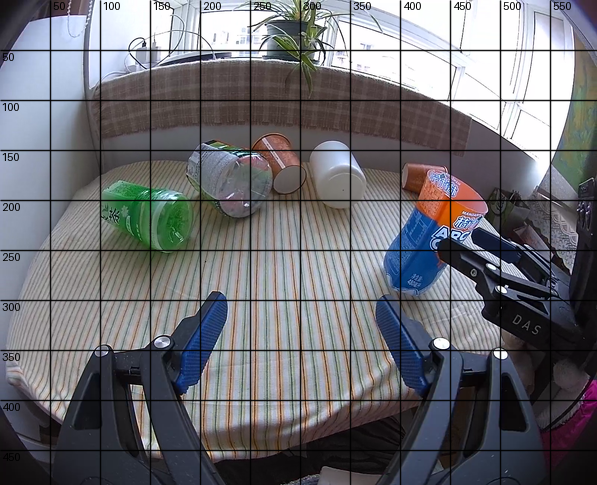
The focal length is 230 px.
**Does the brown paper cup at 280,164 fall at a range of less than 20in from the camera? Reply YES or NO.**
YES.

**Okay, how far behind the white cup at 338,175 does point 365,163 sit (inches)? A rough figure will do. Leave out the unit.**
8

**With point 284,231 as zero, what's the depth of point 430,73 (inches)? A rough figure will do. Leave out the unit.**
26

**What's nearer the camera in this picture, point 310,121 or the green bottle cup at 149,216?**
green bottle cup at 149,216

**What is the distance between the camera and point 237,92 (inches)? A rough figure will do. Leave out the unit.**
14

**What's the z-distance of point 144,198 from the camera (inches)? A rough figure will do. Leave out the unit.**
7

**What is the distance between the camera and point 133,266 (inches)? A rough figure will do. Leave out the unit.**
8

